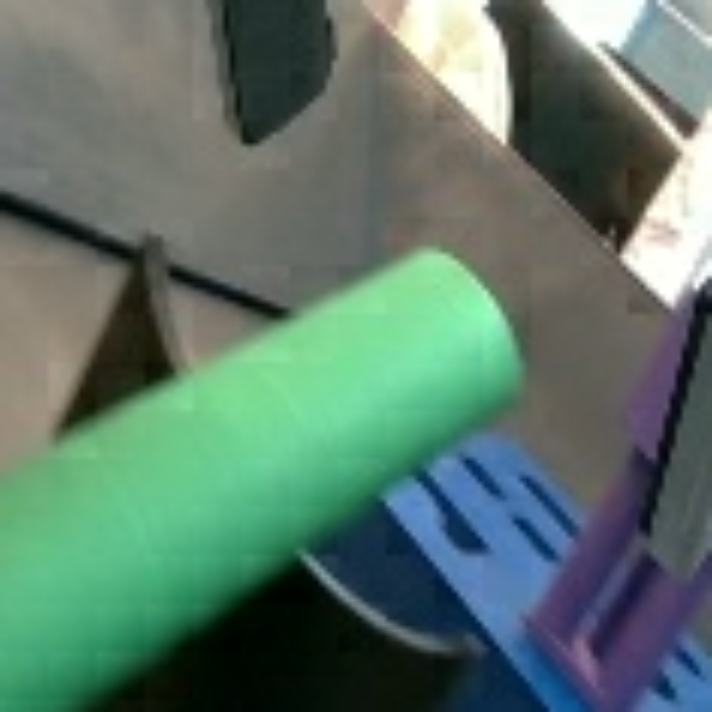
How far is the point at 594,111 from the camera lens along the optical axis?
274.9 centimetres

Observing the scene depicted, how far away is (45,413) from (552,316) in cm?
41.1

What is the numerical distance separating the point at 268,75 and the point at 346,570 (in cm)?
17.7

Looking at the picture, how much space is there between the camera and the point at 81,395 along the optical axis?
257mm

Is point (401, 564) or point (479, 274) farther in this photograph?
point (479, 274)

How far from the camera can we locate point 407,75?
0.748 metres

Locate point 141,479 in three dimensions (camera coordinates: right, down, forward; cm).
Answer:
(-4.2, 1.8, 18.6)

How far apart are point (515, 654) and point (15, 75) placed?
29.8 cm

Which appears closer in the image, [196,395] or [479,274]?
[196,395]

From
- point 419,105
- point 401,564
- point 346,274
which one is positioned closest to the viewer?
point 401,564

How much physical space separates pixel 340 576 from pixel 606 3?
334.3cm

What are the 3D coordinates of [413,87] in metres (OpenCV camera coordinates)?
(0.046, -0.155, 0.743)

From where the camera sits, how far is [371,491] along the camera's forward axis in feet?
0.693

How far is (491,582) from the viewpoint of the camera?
1.071 ft

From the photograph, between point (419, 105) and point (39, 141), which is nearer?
point (39, 141)

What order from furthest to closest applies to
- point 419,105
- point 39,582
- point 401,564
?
point 419,105 > point 401,564 > point 39,582

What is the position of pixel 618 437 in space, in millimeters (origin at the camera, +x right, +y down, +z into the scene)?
(175, 41, 617)

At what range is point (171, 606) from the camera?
18.2 cm

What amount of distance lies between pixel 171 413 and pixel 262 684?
0.055 meters

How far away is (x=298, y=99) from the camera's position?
0.172m

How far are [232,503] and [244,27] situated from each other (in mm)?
71

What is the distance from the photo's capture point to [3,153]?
0.426m

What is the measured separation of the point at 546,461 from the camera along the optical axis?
0.631 meters
